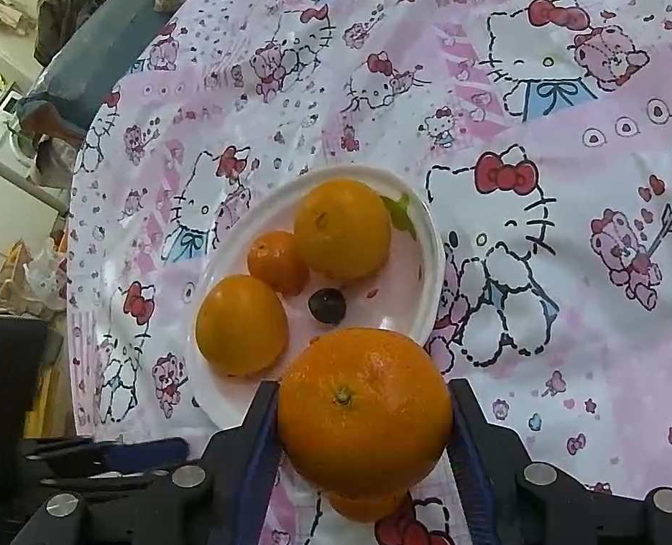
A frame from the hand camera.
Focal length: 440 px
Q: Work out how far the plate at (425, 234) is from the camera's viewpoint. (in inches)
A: It's 10.0 inches away.
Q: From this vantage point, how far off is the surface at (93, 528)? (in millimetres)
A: It's roughly 63 millimetres from the lens.
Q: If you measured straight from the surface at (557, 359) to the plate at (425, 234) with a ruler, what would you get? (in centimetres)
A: Somewhere around 10.4 centimetres.
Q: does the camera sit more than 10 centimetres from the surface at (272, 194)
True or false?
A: true
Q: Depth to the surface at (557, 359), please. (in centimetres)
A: 19.0 centimetres.
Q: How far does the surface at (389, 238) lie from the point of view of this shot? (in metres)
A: About 0.266 metres.
